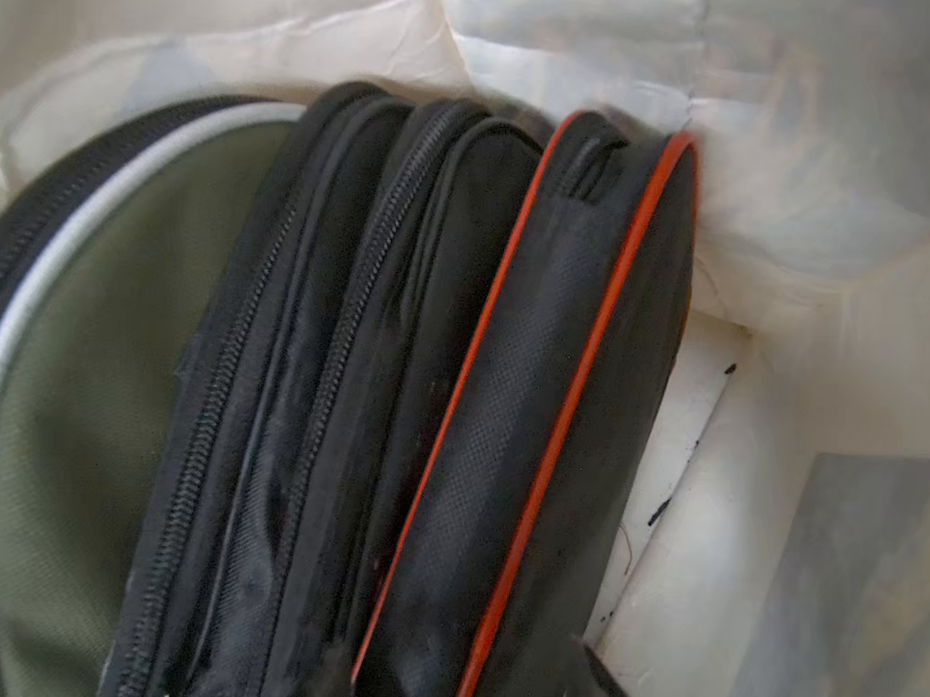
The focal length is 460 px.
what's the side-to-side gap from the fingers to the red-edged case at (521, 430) 0.6 in right
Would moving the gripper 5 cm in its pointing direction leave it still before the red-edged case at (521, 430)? nope
